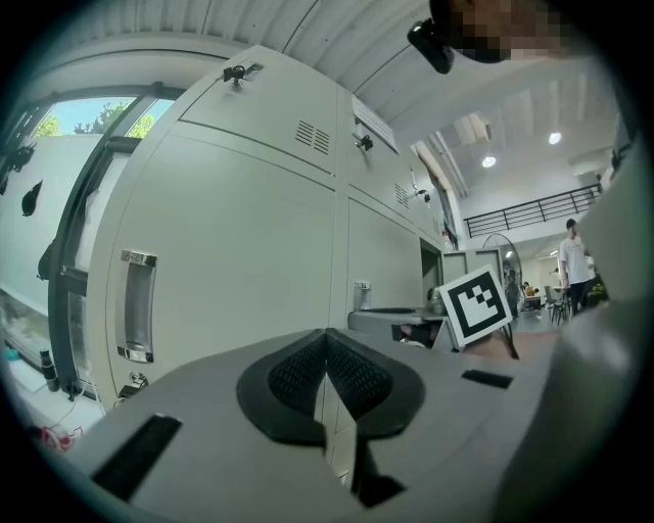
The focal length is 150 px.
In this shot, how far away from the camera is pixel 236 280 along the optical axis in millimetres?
148

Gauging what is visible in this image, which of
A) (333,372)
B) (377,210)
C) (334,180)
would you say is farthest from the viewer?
(377,210)

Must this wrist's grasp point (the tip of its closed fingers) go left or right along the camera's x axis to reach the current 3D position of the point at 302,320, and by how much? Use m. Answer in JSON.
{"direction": "left", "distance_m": 0.034}

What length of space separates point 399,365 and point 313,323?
14.3 centimetres

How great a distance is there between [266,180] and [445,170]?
5.97m

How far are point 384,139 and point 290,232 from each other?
1.547ft

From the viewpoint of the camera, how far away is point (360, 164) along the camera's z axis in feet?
1.00

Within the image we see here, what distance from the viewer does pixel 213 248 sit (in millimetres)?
138

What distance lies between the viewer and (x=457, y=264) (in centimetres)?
51.5

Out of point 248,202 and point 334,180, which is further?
point 334,180

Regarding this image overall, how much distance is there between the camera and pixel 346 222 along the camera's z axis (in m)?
0.25

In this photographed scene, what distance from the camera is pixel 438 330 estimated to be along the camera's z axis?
0.14 meters

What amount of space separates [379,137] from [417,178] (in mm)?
245

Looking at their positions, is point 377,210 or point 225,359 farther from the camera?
point 377,210

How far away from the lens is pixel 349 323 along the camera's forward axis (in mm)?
209

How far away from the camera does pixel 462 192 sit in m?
4.45

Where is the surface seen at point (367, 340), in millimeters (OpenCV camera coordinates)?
(27, 53, 89)

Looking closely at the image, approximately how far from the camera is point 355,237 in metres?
0.26

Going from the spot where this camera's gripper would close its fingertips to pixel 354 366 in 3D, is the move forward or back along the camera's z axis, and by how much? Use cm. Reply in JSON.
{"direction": "back", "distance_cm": 3.3}

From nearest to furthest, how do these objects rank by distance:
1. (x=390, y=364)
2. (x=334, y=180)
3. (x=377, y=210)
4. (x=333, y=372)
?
(x=390, y=364)
(x=333, y=372)
(x=334, y=180)
(x=377, y=210)

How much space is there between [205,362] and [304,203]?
0.20m

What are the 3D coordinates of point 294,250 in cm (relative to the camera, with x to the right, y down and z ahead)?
(-3.7, -0.8, 19.1)

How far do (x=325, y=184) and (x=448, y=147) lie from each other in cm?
545.1

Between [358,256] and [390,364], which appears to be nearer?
[390,364]

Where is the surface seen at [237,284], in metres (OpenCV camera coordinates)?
(-0.090, 0.029, 0.147)

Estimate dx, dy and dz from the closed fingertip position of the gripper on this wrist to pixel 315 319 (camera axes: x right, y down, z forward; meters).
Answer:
(-0.020, 0.028, 0.082)

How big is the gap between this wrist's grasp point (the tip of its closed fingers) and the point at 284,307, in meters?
0.08
